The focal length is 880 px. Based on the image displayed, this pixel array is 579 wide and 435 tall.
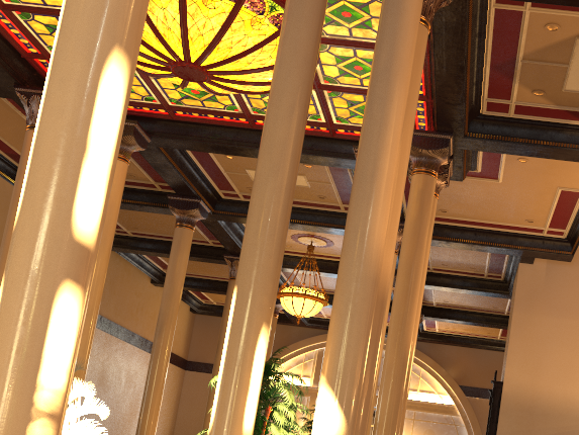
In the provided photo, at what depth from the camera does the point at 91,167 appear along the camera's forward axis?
400 centimetres

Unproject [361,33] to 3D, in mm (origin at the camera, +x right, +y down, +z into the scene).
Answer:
(841, -2124, 10856)

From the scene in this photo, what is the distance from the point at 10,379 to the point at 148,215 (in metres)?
16.8

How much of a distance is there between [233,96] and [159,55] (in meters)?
2.30

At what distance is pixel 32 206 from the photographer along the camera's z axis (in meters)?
3.92

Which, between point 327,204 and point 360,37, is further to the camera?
point 327,204

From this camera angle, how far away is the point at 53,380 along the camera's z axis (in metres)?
3.76

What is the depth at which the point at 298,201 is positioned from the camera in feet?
57.4

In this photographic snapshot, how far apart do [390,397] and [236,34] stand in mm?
4846

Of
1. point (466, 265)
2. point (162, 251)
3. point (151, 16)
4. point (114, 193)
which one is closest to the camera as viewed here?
point (151, 16)

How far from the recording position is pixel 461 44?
32.8 ft

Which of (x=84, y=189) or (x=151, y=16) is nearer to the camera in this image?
(x=84, y=189)

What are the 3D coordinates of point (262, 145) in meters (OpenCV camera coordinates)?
(-0.22, -0.58, 7.67)

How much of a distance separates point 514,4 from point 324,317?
64.8 ft

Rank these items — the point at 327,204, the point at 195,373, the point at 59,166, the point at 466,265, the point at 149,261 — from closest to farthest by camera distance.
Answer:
the point at 59,166 < the point at 327,204 < the point at 466,265 < the point at 149,261 < the point at 195,373

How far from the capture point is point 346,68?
1176 centimetres

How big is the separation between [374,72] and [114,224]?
7.27m

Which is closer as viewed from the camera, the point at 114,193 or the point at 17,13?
the point at 17,13

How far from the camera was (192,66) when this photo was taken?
36.5 feet

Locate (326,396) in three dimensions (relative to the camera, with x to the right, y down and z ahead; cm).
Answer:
(30, 140, 686)

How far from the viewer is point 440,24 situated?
9.73 m

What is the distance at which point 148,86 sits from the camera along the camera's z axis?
44.1 ft

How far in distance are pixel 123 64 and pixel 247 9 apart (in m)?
6.42
